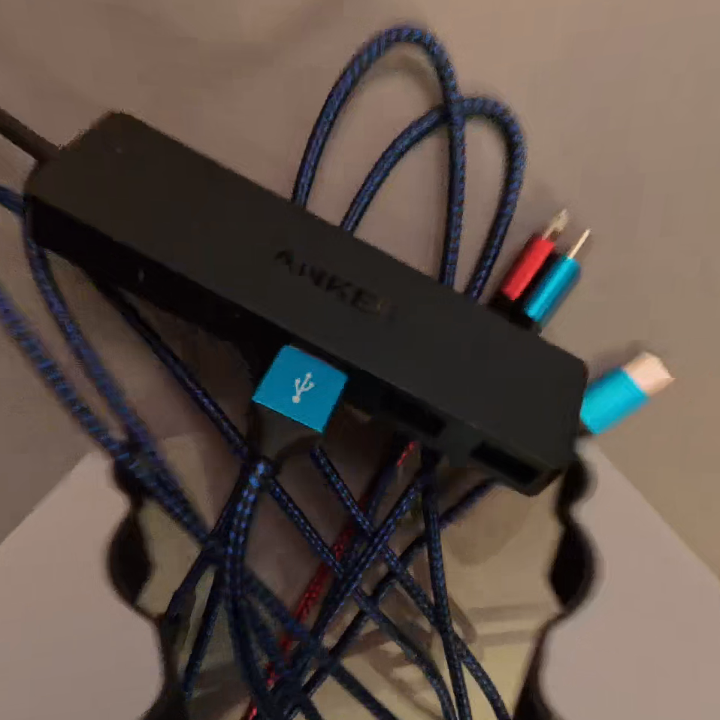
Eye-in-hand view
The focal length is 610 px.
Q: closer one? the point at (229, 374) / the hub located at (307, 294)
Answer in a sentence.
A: That's the hub located at (307, 294).
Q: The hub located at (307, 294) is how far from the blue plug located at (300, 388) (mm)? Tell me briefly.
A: Estimated: 18 millimetres.
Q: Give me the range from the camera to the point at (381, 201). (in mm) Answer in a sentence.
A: It's about 144 millimetres away.
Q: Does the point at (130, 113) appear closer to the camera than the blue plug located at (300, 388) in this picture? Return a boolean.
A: False
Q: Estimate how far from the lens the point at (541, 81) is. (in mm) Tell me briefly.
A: Close to 144 millimetres.
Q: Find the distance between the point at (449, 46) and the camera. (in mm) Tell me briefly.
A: 143 millimetres, roughly.
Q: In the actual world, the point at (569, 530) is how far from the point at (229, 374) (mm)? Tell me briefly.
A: About 86 millimetres, straight-line.
